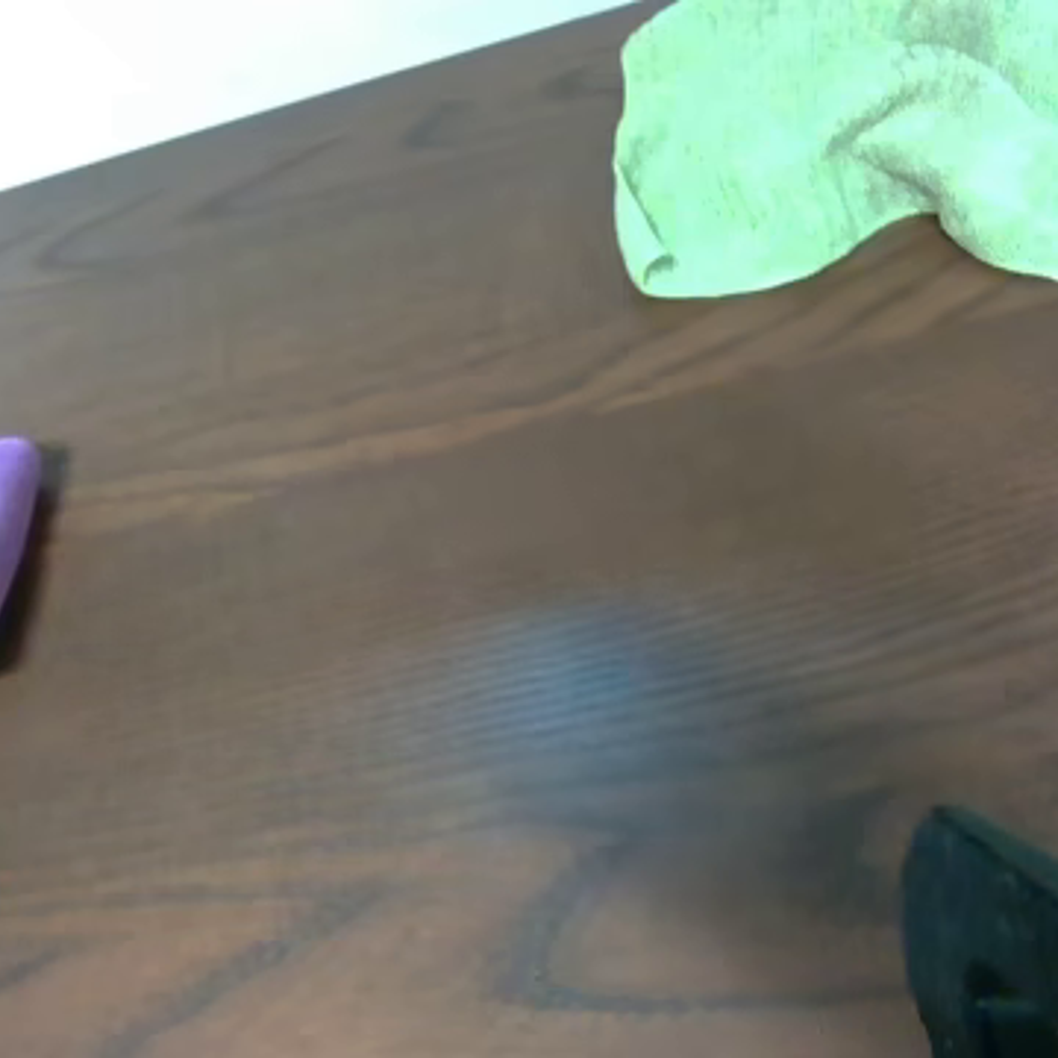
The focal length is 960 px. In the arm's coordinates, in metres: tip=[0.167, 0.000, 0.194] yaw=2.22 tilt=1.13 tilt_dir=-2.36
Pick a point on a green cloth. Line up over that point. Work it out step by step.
Green cloth: at (830, 116)
Going straight down, the gripper lands: below the image
Gap right in the image ≈ 0.134 m
Gap up in the image ≈ 0.367 m
Image right, in the arm's axes = (cos(yaw), sin(yaw)) = (cos(2.22), sin(2.22)) = (-0.605, 0.797)
Image up, in the arm's axes = (-sin(yaw), cos(yaw)) = (-0.797, -0.605)
Move = gap right · image right + gap up · image up = 0.134 · (-0.605, 0.797) + 0.367 · (-0.797, -0.605) = (-0.374, -0.115) m
New position = tip + move = (0.167, 0.000) + (-0.374, -0.115) = (-0.207, -0.115) m
Length of the move = √((-0.374)² + (-0.115)²) = 0.391 m
Lined up already (within 0.02 m)? 0.391 ≥ 0.02, so no
